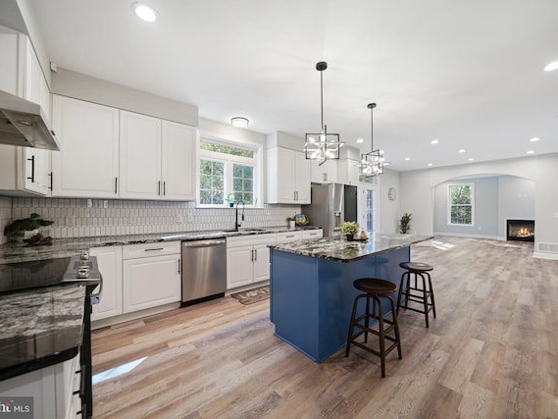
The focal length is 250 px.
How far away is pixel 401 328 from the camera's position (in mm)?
2650

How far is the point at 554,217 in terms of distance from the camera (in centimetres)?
623

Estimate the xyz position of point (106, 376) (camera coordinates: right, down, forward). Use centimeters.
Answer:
(-132, 127, 188)

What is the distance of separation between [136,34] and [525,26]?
3248 mm

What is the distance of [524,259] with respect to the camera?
613 centimetres

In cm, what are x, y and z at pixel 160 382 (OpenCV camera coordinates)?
(-88, 128, 182)

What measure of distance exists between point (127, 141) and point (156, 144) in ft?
1.06

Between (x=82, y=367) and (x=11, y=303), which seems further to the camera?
(x=82, y=367)

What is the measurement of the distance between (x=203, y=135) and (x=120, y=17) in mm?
2078

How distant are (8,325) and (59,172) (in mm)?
2473

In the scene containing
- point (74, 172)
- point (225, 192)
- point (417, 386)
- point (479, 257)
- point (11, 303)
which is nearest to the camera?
point (11, 303)

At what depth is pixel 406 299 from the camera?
3.05m

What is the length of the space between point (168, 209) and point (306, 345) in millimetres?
2641

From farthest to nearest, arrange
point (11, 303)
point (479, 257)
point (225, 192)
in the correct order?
point (479, 257) > point (225, 192) > point (11, 303)

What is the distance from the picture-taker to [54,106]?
2.58m

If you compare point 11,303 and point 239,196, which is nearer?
point 11,303

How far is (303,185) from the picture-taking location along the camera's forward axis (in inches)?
198

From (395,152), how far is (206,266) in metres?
5.63

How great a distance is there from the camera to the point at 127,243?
8.88ft

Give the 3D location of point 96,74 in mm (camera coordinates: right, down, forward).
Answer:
(-2029, -1506, 2732)

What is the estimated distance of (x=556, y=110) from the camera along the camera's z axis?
3.64 meters

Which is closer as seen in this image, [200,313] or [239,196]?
[200,313]

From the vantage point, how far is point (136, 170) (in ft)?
10.1
